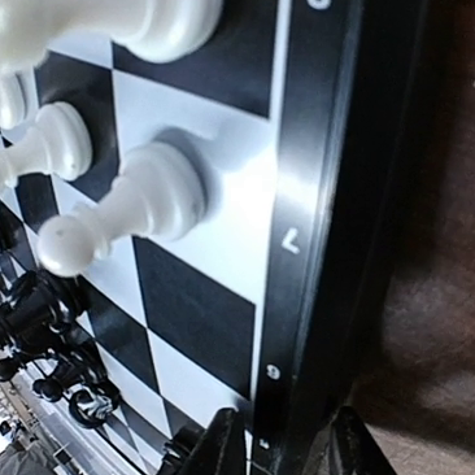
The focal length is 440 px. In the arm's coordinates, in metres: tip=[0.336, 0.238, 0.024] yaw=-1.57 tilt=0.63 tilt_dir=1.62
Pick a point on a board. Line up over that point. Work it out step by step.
Board: at (288, 112)
Going straight down, the gripper lands at: (286, 426)
Offset right in the picture ≈ 0.007 m
Offset up in the picture ≈ 0.075 m
Picture right, in the arm's axes = (cos(yaw), sin(yaw)) = (cos(-1.57), sin(-1.57)) = (0.001, -1.000)
Picture up, in the arm's axes = (-sin(yaw), cos(yaw)) = (1.000, 0.001)
Move = offset right × picture right + offset up × picture up = 0.007 × (0.001, -1.000) + 0.075 × (1.000, 0.001) = (0.075, -0.007) m
Goal = tip + move = (0.336, 0.238) + (0.075, -0.007) = (0.411, 0.231) m
Length of the move = √(0.075² + (-0.007)²) = 0.075 m
Already lined up (within 0.02 m)? 0.075 ≥ 0.02, so no
